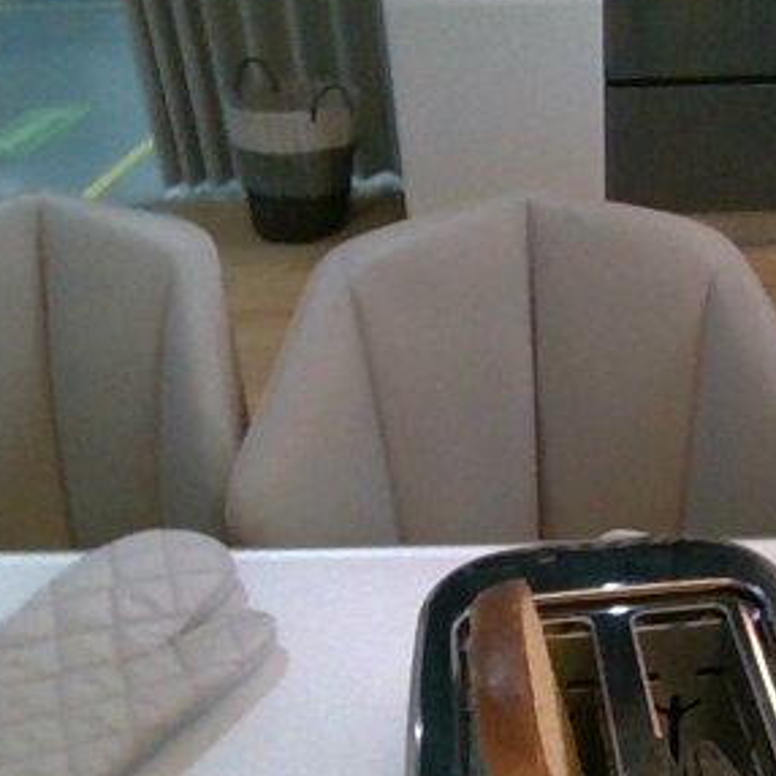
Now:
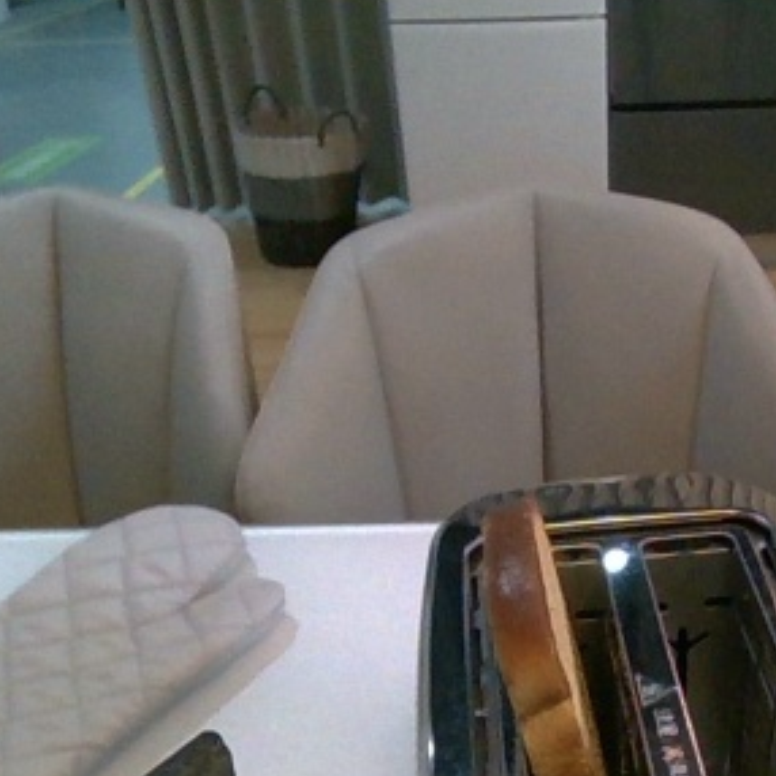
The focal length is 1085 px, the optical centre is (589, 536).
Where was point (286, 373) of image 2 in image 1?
[276, 388]
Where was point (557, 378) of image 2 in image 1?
[551, 390]
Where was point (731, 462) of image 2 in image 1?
[725, 475]
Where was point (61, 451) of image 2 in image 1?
[49, 460]
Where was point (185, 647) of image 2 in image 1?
[175, 685]
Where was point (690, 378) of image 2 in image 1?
[685, 391]
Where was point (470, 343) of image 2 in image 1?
[463, 355]
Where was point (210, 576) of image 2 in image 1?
[199, 606]
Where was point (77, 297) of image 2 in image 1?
[63, 305]
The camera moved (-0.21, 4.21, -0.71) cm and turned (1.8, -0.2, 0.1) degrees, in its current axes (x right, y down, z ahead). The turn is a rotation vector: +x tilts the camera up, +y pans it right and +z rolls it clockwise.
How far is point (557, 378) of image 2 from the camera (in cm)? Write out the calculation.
In image 1: (551, 390)
Lens distortion: small
Without the rotation = (551, 390) rotated by (-1.8, 0.2, -0.1) degrees = (555, 425)
Disparity in y = 425 - 378 = 47 px
Pixels from centre = 425 - 536 = -111 px
Depth = (focal length × move down - pixels from centre × move ahead) / disparity = (1085 × 4.21 - (-111) × (-0.71)) / 47 = (4567.85 - 78.81) / 47 = 4489.04 / 47 = 95.5 cm
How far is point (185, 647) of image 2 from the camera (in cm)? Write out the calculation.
In image 1: (175, 685)
Lens distortion: small
Without the rotation = (175, 685) rotated by (-1.8, 0.2, -0.1) degrees = (178, 720)
Disparity in y = 720 - 647 = 73 px
Pixels from centre = 720 - 536 = 184 px
Depth = (focal length × move down - pixels from centre × move ahead) / disparity = (1085 × 4.21 - 184 × (-0.71)) / 73 = (4567.85 - (-130.64)) / 73 = 4698.49 / 73 = 64.4 cm
